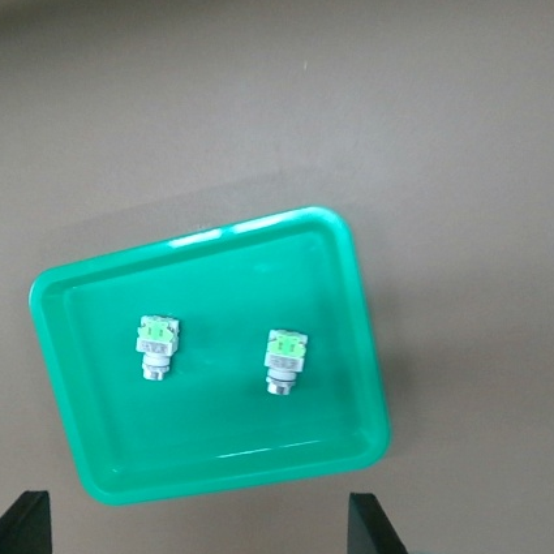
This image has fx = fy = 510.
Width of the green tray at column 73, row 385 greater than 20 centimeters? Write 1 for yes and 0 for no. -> 1
